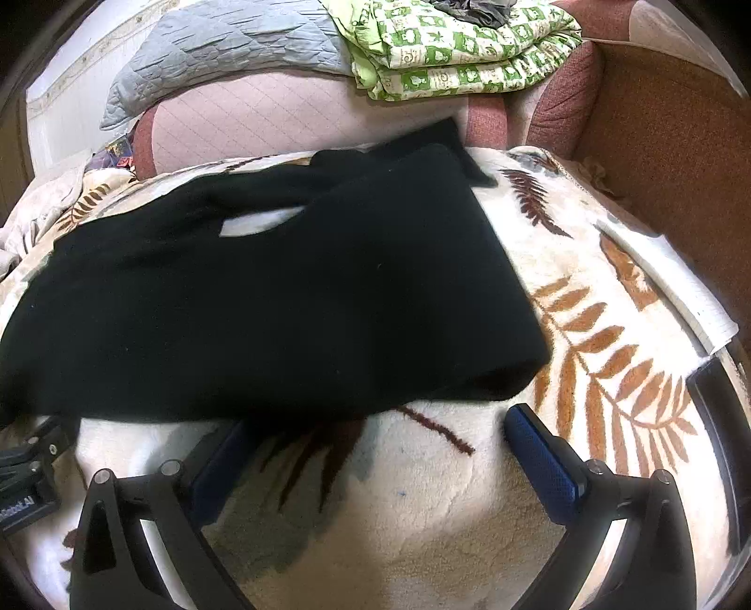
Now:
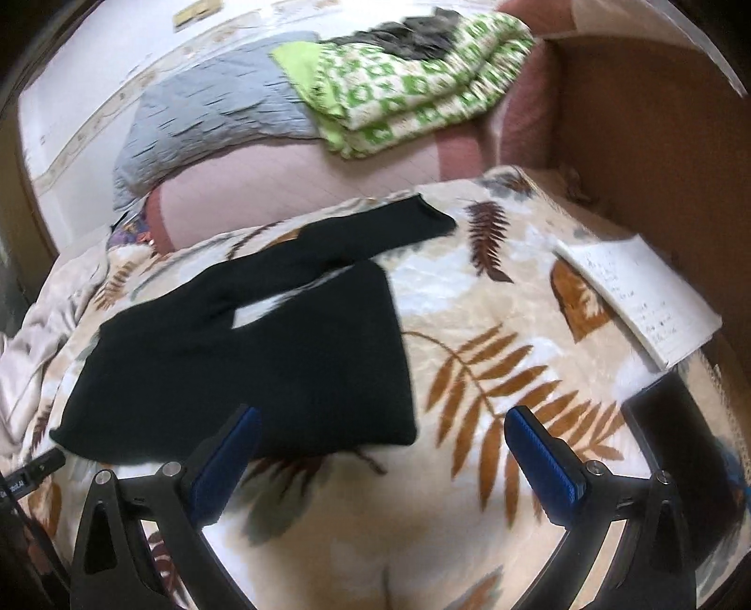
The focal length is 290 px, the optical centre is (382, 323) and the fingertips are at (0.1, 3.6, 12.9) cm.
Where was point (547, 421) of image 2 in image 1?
[637, 386]
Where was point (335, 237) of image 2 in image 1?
[356, 165]
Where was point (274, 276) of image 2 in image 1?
[278, 190]
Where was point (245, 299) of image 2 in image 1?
[239, 209]
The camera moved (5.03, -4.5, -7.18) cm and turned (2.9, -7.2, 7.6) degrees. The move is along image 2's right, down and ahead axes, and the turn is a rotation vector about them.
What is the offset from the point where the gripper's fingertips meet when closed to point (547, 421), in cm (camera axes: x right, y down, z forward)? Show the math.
Same point in image 1: (637, 386)
Lens distortion: too large to triangulate
Estimated depth: about 16.5 cm
Right of the camera: about 11.1 cm
Down from the camera: about 6.6 cm
From the fingertips = (right, down, depth) - fingertips = (11.1, 6.6, 16.5) - (0.1, 3.6, 12.9) = (11.0, 3.0, 3.6) cm
Would closing now pinch that exact spot? no
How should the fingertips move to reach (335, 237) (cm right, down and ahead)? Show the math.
Same point in image 1: (356, 165)
Lens distortion: too large to triangulate
Estimated depth: about 34.6 cm
Right of the camera: about -5.8 cm
Down from the camera: about -10.7 cm
From the fingertips = (right, down, depth) - fingertips = (-5.8, -10.7, 34.6) - (0.1, 3.6, 12.9) = (-5.9, -14.3, 21.7) cm
Would closing now pinch that exact spot? no
